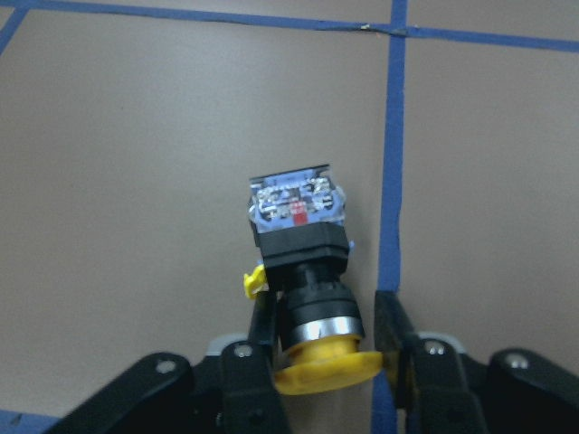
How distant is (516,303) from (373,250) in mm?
61

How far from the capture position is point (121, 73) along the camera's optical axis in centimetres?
23.8

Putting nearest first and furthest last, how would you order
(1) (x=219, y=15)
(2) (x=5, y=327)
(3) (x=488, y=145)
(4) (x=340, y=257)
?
(4) (x=340, y=257) < (2) (x=5, y=327) < (3) (x=488, y=145) < (1) (x=219, y=15)

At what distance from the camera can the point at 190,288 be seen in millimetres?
178

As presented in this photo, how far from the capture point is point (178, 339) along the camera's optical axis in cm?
16.8

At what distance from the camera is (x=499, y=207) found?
0.194m

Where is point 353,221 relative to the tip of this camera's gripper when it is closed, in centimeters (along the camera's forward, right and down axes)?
(3.2, 1.4, -3.6)

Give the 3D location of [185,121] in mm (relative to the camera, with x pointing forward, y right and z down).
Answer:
(221, -58, -49)

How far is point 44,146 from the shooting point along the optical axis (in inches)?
8.48

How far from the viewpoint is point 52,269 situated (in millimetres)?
183

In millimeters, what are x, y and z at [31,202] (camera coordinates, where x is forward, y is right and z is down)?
(199, -126, -6)

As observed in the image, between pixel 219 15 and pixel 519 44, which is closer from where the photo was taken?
pixel 519 44

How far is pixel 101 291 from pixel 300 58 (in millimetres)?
161

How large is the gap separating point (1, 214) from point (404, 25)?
0.784ft

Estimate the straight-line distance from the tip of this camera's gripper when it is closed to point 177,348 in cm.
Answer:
6.0

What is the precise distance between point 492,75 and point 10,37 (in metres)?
0.284

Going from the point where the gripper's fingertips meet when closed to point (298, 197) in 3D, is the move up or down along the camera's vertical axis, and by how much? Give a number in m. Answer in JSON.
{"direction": "up", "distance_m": 0.045}

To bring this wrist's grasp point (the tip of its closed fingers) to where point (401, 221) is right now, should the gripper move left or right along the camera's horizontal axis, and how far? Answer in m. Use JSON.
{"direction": "right", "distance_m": 0.036}

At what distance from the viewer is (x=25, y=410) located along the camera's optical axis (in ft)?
0.513

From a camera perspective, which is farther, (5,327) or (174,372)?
(5,327)

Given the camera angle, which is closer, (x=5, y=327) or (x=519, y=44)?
(x=5, y=327)

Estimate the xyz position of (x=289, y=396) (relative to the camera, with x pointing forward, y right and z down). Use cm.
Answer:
(15.8, -0.3, 6.8)

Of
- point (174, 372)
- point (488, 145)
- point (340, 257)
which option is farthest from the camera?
point (488, 145)

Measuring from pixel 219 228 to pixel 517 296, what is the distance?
13.0 centimetres

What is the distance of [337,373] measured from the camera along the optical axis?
0.419 feet

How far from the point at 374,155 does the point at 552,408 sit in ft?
0.452

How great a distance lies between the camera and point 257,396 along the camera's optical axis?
3.47 inches
